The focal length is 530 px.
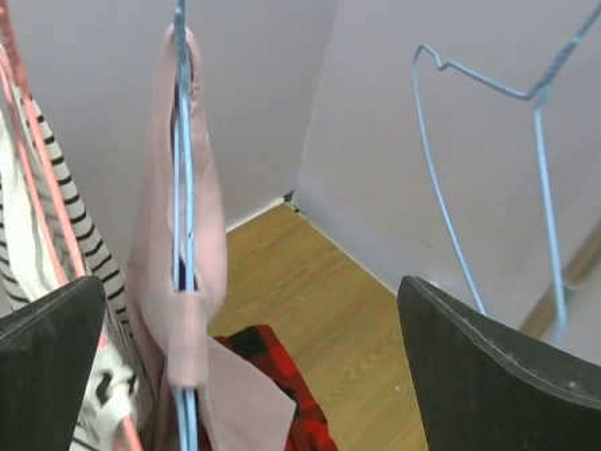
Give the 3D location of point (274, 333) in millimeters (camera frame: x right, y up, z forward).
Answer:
(-34, -142, 694)

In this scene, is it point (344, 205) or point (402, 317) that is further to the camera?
point (344, 205)

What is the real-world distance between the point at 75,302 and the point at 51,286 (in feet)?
0.711

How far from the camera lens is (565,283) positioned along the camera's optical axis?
0.512 meters

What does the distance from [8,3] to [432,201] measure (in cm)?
54.9

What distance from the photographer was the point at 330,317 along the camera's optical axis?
75.0 cm

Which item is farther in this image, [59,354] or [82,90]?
[82,90]

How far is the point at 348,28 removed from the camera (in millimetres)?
713

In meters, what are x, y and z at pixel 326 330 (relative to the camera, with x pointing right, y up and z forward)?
(0.035, -0.145, 0.732)

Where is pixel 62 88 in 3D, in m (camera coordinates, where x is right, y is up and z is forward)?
(-0.230, 0.132, 0.494)

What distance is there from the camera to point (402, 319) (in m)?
0.150

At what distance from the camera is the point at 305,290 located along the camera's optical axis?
0.776 metres

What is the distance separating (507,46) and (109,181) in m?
0.470

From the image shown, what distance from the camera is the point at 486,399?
0.093 metres

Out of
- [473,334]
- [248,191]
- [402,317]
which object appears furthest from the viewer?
[248,191]

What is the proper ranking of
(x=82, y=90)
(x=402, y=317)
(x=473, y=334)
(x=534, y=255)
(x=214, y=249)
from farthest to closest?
(x=534, y=255), (x=82, y=90), (x=214, y=249), (x=402, y=317), (x=473, y=334)

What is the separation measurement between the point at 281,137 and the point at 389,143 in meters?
0.165

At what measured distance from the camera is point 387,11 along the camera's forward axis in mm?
661

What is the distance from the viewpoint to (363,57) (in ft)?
2.347

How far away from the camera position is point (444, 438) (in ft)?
0.379

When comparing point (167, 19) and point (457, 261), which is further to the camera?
point (457, 261)

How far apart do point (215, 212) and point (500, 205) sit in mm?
409

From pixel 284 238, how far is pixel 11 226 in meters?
0.540
